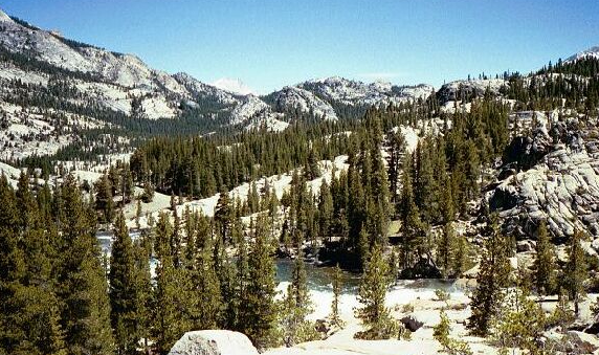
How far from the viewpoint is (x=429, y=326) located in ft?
143

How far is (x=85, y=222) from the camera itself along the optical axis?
47054mm

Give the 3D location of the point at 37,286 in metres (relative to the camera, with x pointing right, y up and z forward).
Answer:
(-26.78, -11.18, 42.03)

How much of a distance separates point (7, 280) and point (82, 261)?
7490mm

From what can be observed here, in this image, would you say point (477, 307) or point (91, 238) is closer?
point (477, 307)

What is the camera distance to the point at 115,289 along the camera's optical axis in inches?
1999

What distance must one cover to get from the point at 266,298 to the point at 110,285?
23968mm

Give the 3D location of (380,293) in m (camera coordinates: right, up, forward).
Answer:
(8.92, -12.77, 43.70)

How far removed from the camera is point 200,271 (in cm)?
5448

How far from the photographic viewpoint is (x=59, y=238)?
158 ft

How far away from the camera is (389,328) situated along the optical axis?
135 ft

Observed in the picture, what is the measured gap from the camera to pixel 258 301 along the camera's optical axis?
147 ft

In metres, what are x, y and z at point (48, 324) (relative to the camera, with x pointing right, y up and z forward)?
(-23.59, -13.85, 38.61)

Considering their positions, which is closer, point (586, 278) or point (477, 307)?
point (477, 307)

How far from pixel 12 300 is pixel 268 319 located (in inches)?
980

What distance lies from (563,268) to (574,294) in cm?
666

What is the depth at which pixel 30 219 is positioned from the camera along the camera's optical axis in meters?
57.2

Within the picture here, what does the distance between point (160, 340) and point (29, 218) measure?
97.9 feet

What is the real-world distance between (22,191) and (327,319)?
56.2 meters

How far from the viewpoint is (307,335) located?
142ft
